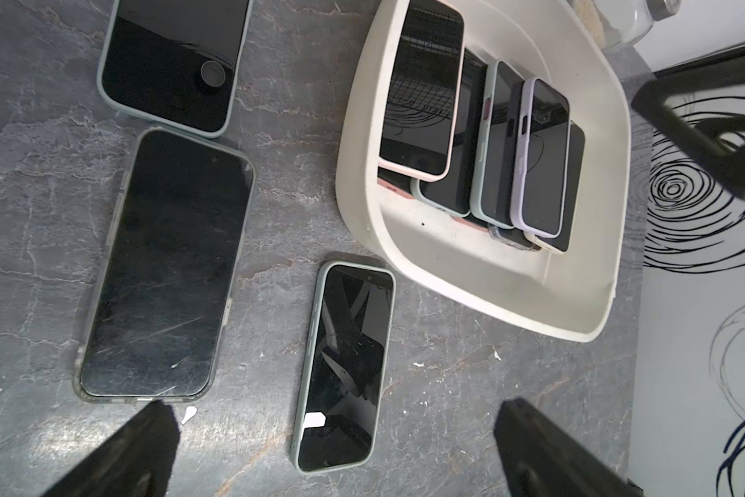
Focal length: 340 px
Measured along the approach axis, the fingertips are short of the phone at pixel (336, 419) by 11.4 centimetres.
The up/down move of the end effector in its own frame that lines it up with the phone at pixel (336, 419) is 16.8 centimetres down.
